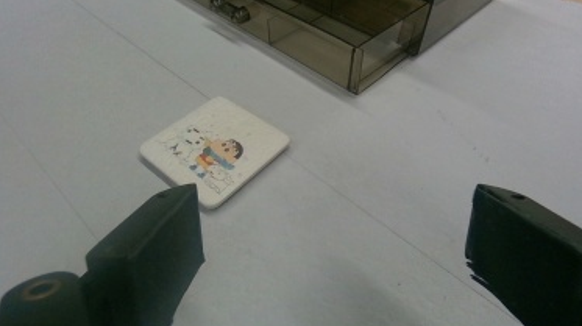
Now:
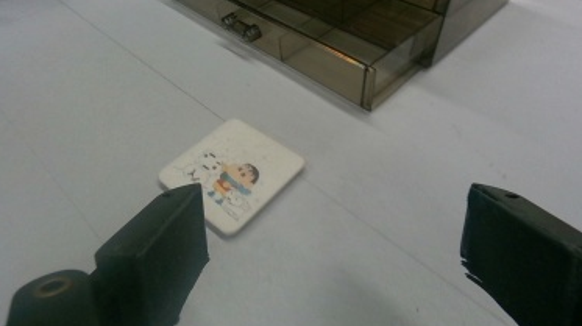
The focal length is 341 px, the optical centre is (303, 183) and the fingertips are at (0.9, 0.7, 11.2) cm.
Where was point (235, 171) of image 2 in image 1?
[219, 146]
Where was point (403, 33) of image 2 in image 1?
[391, 21]
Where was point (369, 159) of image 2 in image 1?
[354, 140]
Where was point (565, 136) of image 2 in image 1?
[548, 125]
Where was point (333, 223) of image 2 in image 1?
[317, 200]
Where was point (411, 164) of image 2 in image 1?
[396, 146]
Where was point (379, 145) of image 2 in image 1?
[365, 127]
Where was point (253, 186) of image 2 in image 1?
[236, 161]
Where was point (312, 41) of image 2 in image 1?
[301, 23]
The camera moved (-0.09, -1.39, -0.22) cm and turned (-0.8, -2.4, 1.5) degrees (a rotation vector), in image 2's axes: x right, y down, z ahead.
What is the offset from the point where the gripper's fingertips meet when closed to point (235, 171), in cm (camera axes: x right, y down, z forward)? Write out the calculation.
Same point in image 1: (219, 146)
Lens distortion: small
Without the rotation = (219, 146) rotated by (0.8, 2.4, -1.5) degrees = (233, 144)
Disparity in y = 144 - 171 = -27 px
Pixels from centre = 144 - 183 = -39 px
Depth = (focal length · move down - pixels from centre · move ahead) / disparity = (341 · (-1.39) - (-39) · (-0.22)) / (-27) = (-473.99 - 8.58) / (-27) = -482.57 / (-27) = 17.9 cm
Right of the camera = (x - centre x) · depth / focal length = (235 - 303) · 17.9 / 341 = -3.6 cm
Down from the camera = (y - centre y) · depth / focal length = (171 - 183) · 17.9 / 341 = -0.6 cm
From the fingertips = (right, down, depth) - fingertips = (-3.6, -0.6, 17.9) - (0.9, 0.7, 11.2) = (-4.5, -1.3, 6.7) cm
Between the fingers? no
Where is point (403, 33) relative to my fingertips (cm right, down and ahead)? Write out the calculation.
Same point in image 1: (391, 21)
Lens distortion: small
Without the rotation = (391, 21) rotated by (0.8, 2.4, -1.5) degrees = (403, 11)
Disparity in y = 11 - 33 = -22 px
Pixels from centre = 11 - 183 = -172 px
Depth = (focal length · move down - pixels from centre · move ahead) / disparity = (341 · (-1.39) - (-172) · (-0.22)) / (-22) = (-473.99 - 37.84) / (-22) = -511.83 / (-22) = 23.3 cm
Right of the camera ≈ 6.9 cm
Down from the camera ≈ -10.4 cm
From the fingertips = (right, down, depth) - fingertips = (6.9, -10.4, 23.3) - (0.9, 0.7, 11.2) = (6.0, -11.1, 12.1) cm
Between the fingers? no
